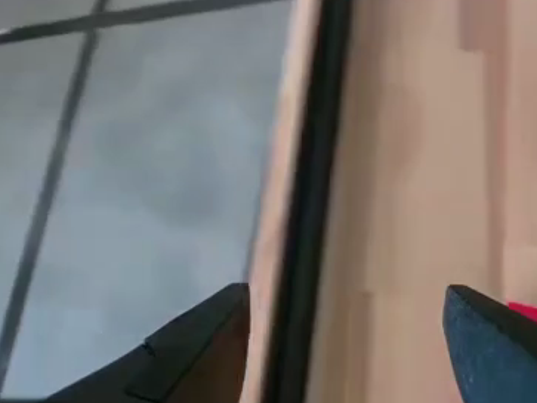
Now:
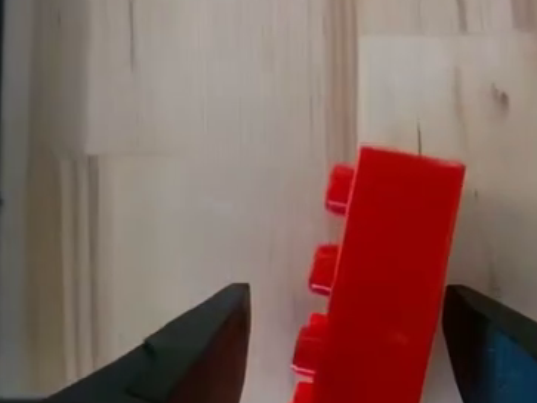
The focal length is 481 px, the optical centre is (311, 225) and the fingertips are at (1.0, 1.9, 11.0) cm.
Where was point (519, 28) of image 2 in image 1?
out of view
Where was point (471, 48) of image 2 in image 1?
out of view
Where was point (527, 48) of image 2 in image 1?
out of view
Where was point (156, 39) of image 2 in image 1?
[403, 235]
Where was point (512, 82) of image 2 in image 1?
out of view
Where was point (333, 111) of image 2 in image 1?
[491, 279]
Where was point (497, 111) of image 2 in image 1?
out of view
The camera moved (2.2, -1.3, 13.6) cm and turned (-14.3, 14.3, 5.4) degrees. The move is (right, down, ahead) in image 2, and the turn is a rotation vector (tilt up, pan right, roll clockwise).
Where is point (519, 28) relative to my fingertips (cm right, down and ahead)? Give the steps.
Same point in image 1: out of view, so can't triangulate
Depth ≈ 10.9 cm
Right of the camera = (x - centre x) * depth / focal length = (519 - 311) * 10.9 / 481 = 4.7 cm
Down from the camera = (y - centre y) * depth / focal length = (28 - 225) * 10.9 / 481 = -4.5 cm
From the fingertips = (right, down, depth) - fingertips = (4.7, -4.5, 10.9) - (1.0, 1.9, 11.0) = (3.7, -6.4, -0.1) cm
Between the fingers? no
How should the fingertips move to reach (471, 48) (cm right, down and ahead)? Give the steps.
Same point in image 1: out of view, so can't triangulate
Depth ≈ 11.1 cm
Right of the camera = (x - centre x) * depth / focal length = (471 - 311) * 11.1 / 481 = 3.7 cm
Down from the camera = (y - centre y) * depth / focal length = (48 - 225) * 11.1 / 481 = -4.1 cm
From the fingertips = (right, down, depth) - fingertips = (3.7, -4.1, 11.1) - (1.0, 1.9, 11.0) = (2.7, -6.0, 0.1) cm
Between the fingers? no
